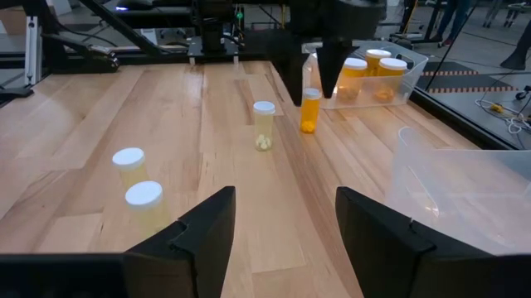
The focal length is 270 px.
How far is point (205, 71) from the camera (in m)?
0.630
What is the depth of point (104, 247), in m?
0.238
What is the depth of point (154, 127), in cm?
41.6
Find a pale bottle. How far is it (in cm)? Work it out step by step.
Position in the image: (263, 124)
Edges: (264, 101), (264, 150)
Apparent size = 150 − 101 = 49 px
True size ≈ 6.7 cm
Distance from the camera = focal length × true size / apparent size = 270 × 6.7 / 49 = 36.9 cm
